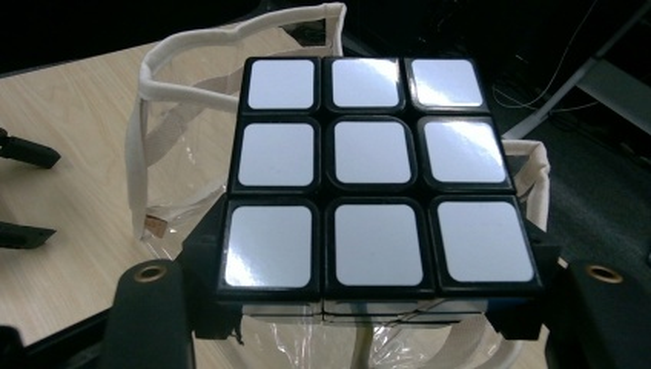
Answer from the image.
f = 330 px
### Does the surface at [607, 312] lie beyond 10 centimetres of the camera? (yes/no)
No.

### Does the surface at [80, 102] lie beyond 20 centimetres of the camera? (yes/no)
Yes.

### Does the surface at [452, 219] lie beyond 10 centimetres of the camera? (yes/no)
No.

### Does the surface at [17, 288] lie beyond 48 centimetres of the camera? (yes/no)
No.

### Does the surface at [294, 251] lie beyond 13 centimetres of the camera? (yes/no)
No.

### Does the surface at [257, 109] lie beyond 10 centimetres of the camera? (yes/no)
No.

